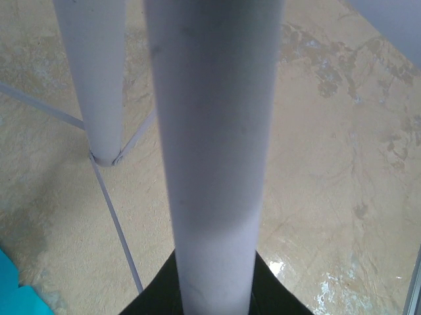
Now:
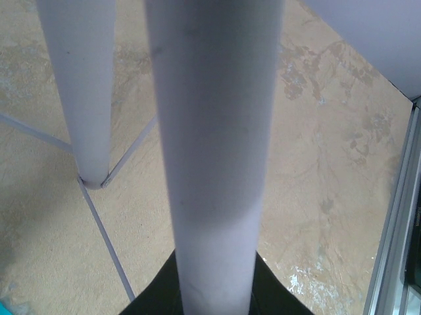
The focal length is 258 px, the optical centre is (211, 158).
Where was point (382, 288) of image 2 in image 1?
out of view
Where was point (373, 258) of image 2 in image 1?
[410, 270]
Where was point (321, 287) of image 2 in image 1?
[353, 297]
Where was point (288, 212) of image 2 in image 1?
[320, 215]
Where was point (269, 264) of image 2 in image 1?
[297, 269]
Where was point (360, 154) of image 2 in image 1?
[397, 157]
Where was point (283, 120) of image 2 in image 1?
[316, 118]
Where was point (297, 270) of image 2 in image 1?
[328, 276]
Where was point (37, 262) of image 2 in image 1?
[68, 252]
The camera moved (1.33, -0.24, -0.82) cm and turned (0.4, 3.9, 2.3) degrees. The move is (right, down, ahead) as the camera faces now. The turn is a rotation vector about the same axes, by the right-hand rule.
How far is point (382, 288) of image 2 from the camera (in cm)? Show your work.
Match in image 1: out of view, so can't triangulate
Depth by eye ≈ 30.1 cm
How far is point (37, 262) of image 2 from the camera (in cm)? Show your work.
Match in image 1: (68, 252)
Lens distortion: small
With the camera's turn undone = (68, 252) rotated by (-0.4, -3.9, -2.3) degrees = (48, 264)
Disparity in x = 48 - 37 = 11 px
Pixels from centre = 48 - 211 = -163 px
Depth = (focal length × move right - pixels from centre × move ahead) / disparity = (258 × 1.33 - (-163) × (-0.82)) / 11 = (343.14 - 133.66) / 11 = 209.48 / 11 = 19.0 cm
